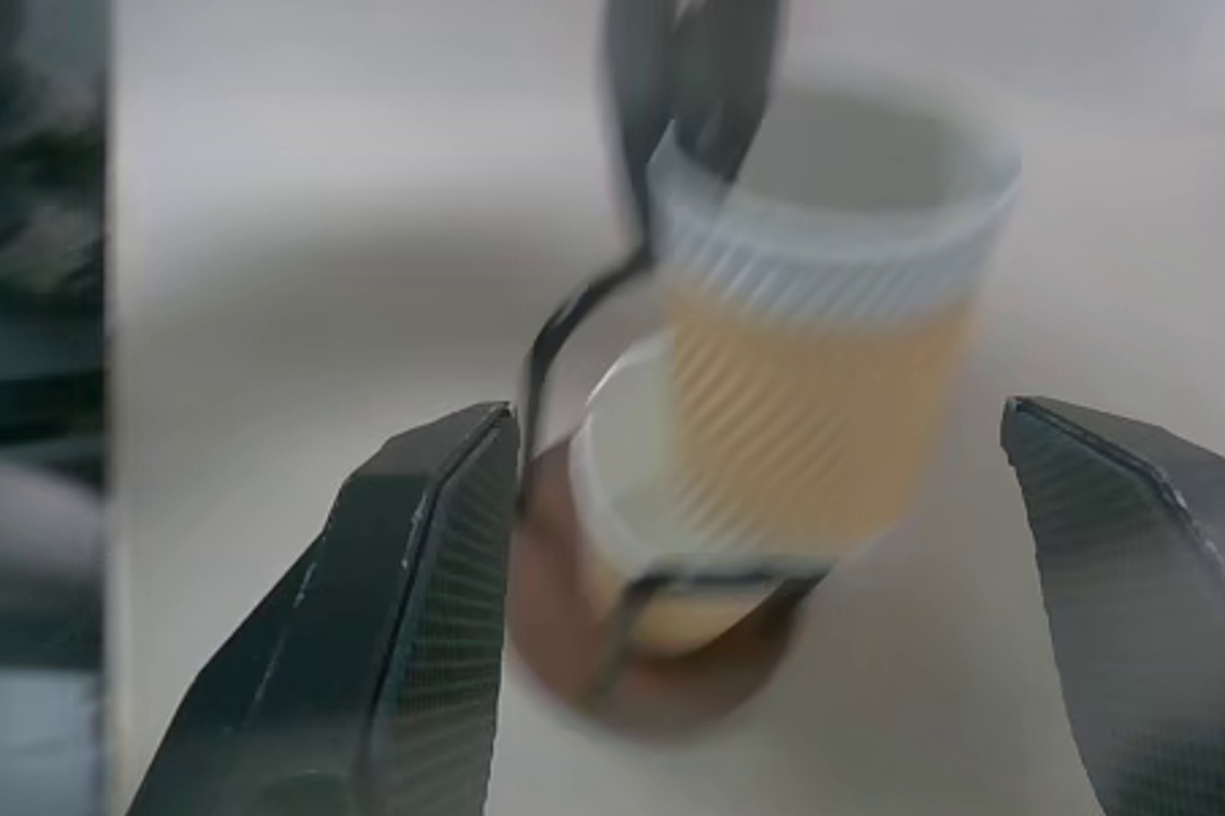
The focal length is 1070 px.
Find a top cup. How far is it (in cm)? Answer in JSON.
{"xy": [822, 280], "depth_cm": 18.1}
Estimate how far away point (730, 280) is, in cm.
18.8
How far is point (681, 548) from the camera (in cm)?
24.9
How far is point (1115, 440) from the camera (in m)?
0.083
